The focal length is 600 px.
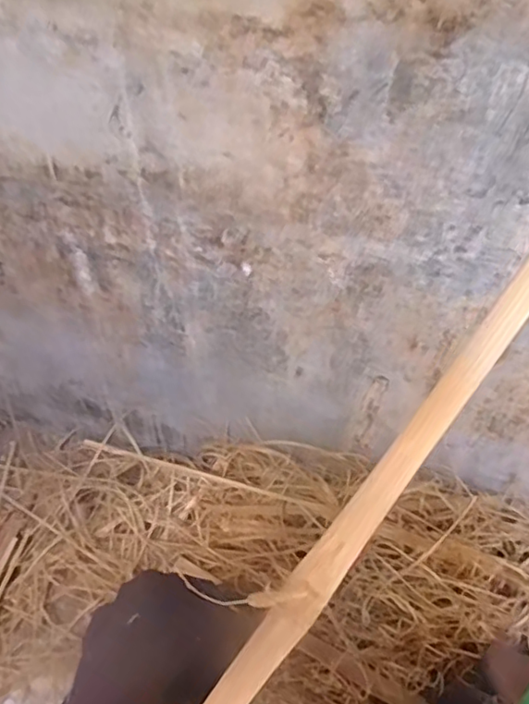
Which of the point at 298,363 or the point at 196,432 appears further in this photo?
the point at 196,432

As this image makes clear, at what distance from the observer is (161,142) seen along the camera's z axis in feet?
2.155

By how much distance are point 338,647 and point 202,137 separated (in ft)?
2.351

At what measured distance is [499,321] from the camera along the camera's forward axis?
0.273 m

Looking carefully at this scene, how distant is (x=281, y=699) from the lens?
2.785ft

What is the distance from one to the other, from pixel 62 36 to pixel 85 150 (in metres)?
0.118

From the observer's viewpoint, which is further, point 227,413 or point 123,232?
point 227,413

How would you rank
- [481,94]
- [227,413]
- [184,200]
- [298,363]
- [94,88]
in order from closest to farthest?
[481,94] → [94,88] → [184,200] → [298,363] → [227,413]

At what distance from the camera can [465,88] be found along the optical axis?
526 mm

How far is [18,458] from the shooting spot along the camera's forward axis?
3.765 feet

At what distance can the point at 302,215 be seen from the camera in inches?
26.14

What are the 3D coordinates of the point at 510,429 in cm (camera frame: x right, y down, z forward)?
(32.3, 10.3, 78.3)

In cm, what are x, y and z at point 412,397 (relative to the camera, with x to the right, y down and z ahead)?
(19.6, 6.3, 79.1)

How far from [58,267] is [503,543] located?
0.743 meters

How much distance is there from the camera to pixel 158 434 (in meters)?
1.064

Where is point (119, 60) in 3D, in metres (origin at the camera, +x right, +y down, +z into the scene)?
(-0.138, -0.274, 0.610)

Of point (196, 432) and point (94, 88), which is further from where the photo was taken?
point (196, 432)

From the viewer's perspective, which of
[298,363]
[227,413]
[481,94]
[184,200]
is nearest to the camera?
[481,94]

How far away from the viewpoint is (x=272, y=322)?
0.792 metres

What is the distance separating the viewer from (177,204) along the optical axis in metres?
0.706

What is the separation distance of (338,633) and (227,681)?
2.142ft

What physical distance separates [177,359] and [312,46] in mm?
476

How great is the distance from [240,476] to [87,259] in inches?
16.62
